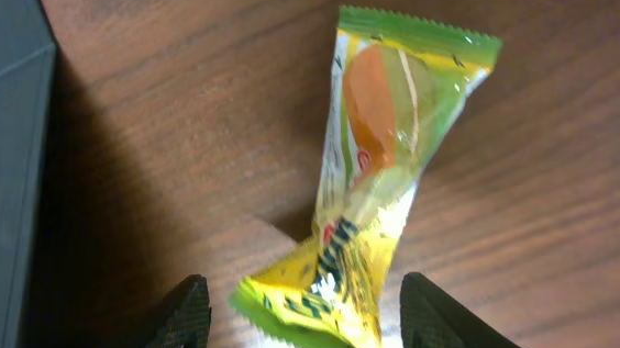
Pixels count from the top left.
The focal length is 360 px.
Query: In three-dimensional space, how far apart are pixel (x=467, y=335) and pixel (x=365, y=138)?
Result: About 0.067 meters.
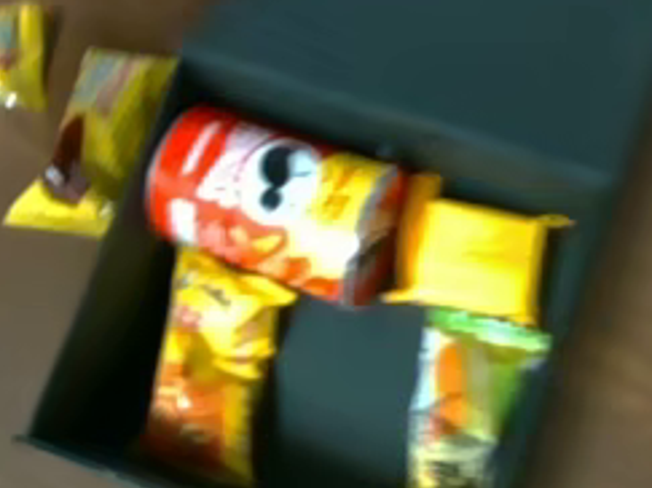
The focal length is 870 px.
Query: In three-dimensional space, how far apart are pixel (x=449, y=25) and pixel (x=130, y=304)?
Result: About 0.199 meters.
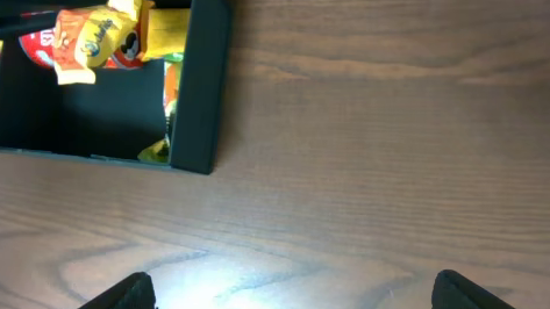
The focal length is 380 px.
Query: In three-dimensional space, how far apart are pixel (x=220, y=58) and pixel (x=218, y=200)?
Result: About 0.143 meters.
